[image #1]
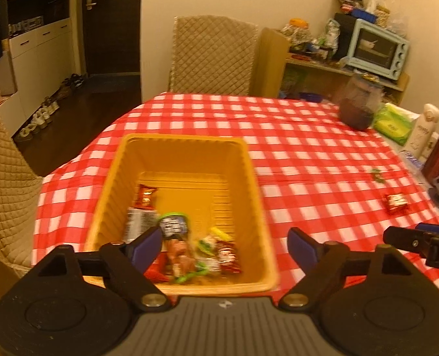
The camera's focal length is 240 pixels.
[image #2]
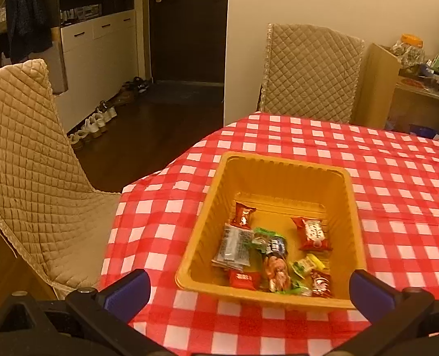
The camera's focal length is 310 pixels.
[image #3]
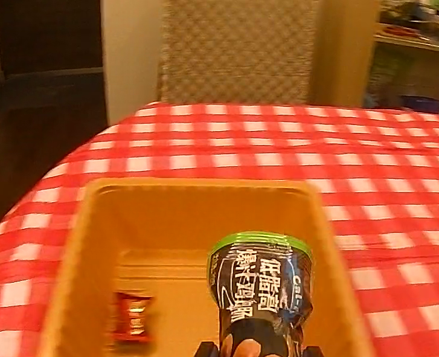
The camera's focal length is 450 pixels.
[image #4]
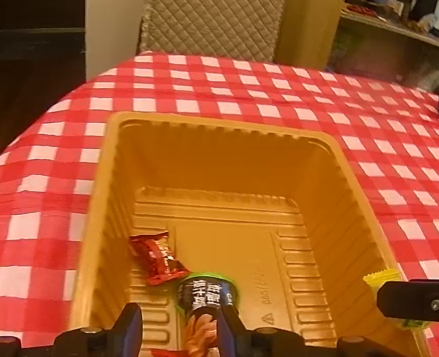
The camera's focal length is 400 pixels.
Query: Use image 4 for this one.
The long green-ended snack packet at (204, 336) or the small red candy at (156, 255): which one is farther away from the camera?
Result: small red candy
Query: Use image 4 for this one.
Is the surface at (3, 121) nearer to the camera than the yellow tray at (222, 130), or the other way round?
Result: yellow tray at (222, 130)
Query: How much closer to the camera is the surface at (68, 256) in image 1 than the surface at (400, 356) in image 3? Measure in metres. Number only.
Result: 0.255
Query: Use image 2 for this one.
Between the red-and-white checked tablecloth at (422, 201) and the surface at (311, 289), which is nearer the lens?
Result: surface at (311, 289)
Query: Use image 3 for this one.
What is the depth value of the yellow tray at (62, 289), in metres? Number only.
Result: 0.303
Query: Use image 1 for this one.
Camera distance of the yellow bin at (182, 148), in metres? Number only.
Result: 0.417
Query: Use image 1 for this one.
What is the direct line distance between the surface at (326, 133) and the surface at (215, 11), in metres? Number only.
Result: 1.061
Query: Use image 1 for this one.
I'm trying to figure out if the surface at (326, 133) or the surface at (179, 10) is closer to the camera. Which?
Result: surface at (326, 133)
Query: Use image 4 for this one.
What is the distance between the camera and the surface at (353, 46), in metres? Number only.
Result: 1.503
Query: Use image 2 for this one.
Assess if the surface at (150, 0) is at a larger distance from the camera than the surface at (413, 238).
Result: yes
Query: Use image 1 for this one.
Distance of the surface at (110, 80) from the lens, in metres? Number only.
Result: 2.672
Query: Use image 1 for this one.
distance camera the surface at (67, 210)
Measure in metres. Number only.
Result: 0.349
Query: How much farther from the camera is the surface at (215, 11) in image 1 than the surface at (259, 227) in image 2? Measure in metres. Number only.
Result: 0.742
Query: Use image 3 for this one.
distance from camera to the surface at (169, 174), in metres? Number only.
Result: 0.554
